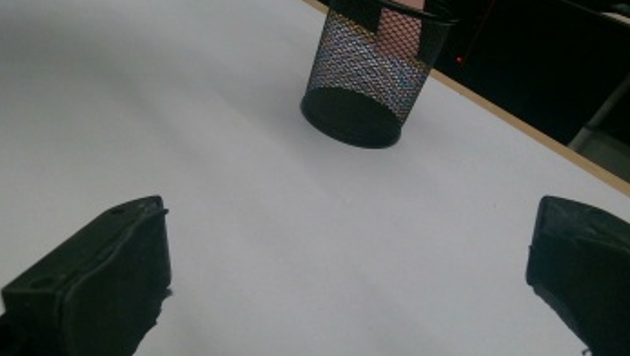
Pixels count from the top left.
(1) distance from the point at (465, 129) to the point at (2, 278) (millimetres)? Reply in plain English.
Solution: A string stretched from the point at (465, 129) to the point at (2, 278) would measure 351 millimetres.
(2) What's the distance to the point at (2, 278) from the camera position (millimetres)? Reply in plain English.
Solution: The point at (2, 278) appears at a camera distance of 142 millimetres.
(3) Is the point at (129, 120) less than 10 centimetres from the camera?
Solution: nope
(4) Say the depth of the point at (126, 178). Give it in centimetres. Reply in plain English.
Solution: From where the picture was taken, the point at (126, 178) is about 19.8 centimetres away.
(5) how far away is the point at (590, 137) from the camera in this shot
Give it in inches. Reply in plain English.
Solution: From the viewpoint of this photo, the point at (590, 137) is 56.5 inches away.
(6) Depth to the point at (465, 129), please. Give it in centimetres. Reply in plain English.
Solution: The range from the camera to the point at (465, 129) is 36.9 centimetres.
